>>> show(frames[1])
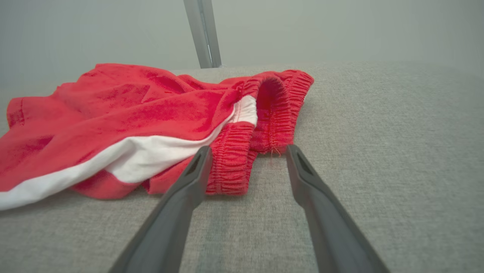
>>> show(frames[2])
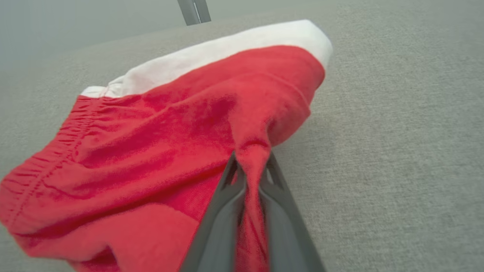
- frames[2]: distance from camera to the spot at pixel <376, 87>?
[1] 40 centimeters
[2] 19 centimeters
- 2
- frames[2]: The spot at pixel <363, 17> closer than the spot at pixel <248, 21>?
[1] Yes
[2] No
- 1
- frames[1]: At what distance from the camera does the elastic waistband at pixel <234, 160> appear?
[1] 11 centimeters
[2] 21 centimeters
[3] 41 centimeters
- 1
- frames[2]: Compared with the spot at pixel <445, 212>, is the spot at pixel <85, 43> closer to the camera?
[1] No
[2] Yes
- 1
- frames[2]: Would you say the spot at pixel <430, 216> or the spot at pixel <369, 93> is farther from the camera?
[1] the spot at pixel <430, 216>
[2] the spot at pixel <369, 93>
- 2
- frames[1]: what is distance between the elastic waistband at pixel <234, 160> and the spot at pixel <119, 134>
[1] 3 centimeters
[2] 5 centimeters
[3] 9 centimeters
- 3
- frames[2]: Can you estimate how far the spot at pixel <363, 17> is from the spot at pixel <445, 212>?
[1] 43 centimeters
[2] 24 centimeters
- 2
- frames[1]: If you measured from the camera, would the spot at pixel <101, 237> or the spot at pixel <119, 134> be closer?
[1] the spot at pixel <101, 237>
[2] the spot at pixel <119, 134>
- 1
